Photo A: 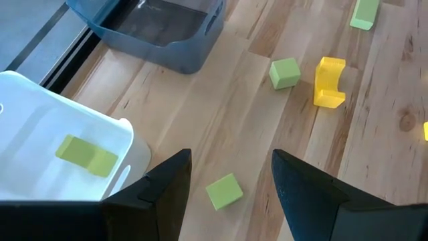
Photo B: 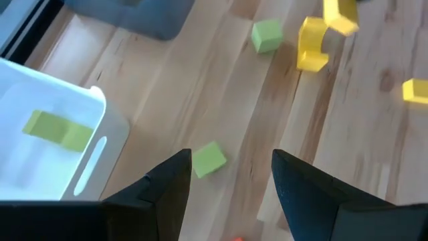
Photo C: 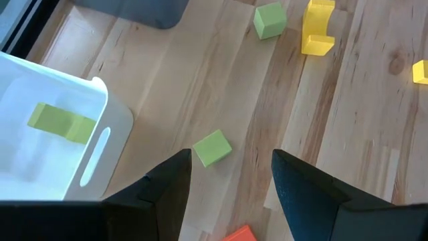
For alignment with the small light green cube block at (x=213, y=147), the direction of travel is left.
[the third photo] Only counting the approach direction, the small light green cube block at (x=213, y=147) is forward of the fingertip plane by 0.125 m.
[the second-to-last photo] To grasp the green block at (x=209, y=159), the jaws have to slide left.
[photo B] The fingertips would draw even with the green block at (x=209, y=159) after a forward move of 0.122 m.
